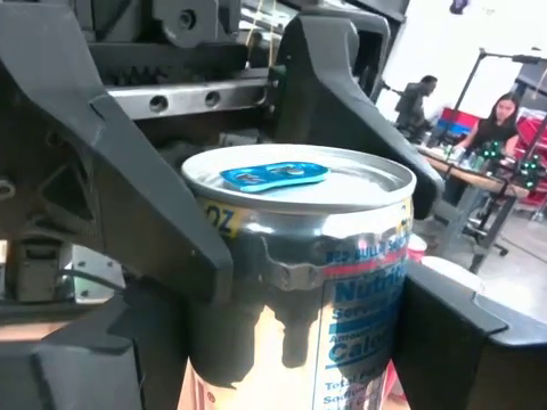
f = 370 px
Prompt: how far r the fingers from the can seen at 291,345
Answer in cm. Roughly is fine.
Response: Approximately 4 centimeters.

